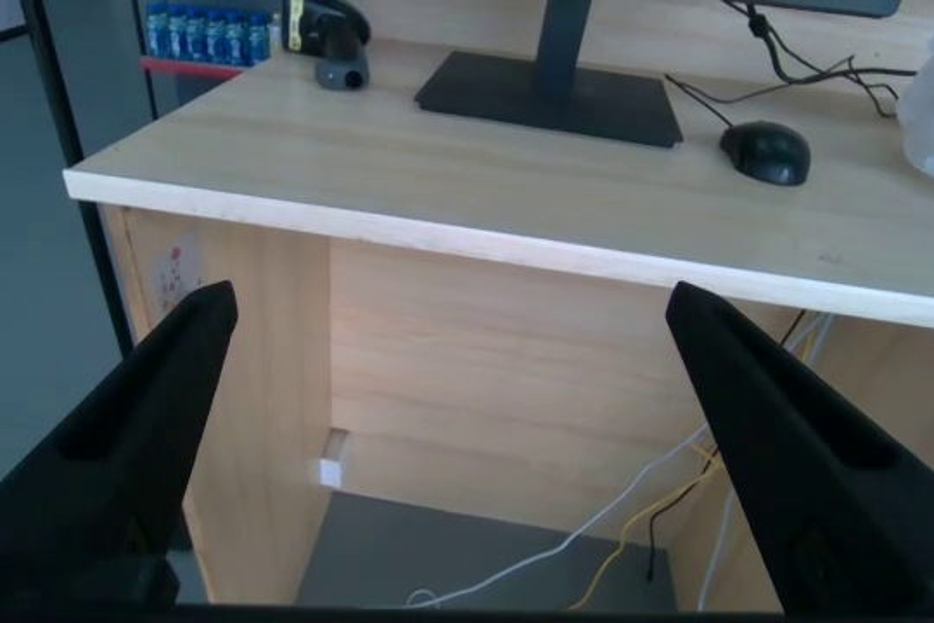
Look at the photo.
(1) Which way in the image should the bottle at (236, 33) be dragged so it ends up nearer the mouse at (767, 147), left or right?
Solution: right
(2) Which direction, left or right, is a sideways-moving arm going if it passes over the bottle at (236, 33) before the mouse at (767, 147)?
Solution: right
